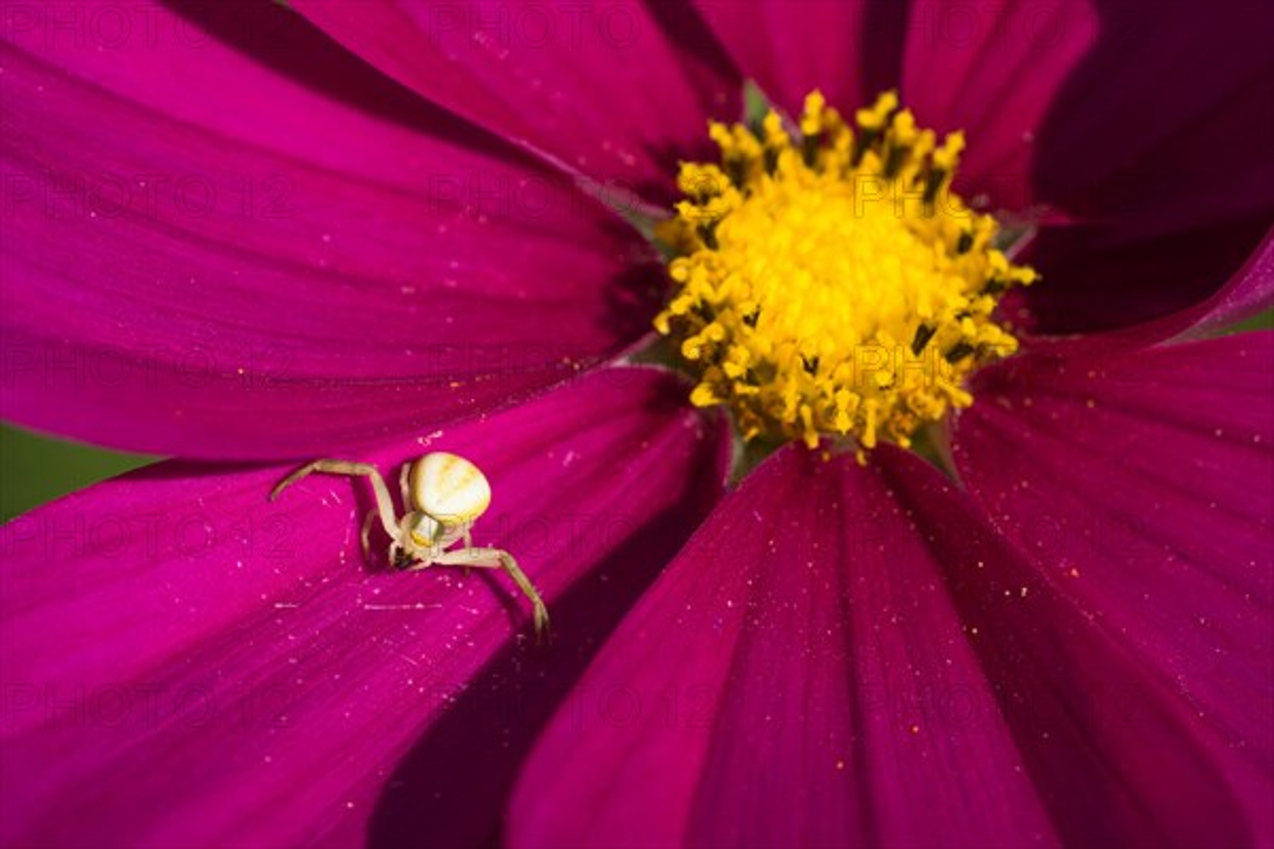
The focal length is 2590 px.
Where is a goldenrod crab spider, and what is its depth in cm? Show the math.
Position in the image: (432, 516)
Opposite edges: (315, 461), (546, 610)
Size in the image = √((546 − 315)² + (610 − 461)²) = 275 px
Physical size ≈ 1.0 cm
Depth = focal length × physical size / size in the image = 2590 × 1.0 / 275 = 9.4 cm
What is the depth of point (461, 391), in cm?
10.2
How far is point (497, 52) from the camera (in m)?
0.107
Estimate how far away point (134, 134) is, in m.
0.099
